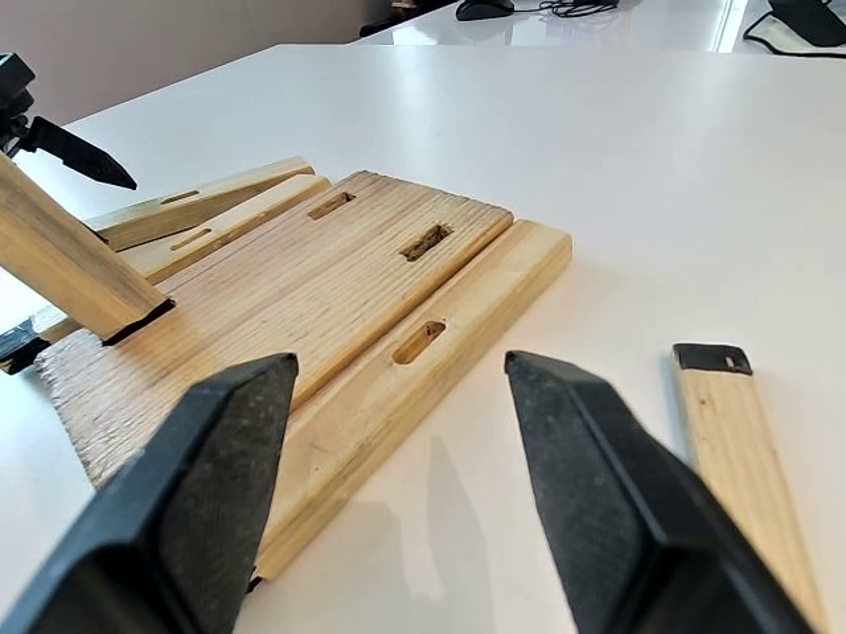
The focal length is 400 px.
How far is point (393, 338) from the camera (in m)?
0.17
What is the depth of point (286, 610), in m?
0.13
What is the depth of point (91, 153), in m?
0.32
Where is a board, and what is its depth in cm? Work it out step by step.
Position in the image: (327, 276)
Endpoints: (69, 434), (482, 203)
Span in the image = √((482 − 69)² + (434 − 203)²) = 473 px
Physical span ≈ 21.6 cm
Distance from the camera = focal length × physical span / span in the image = 400 × 21.6 / 473 = 18.3 cm
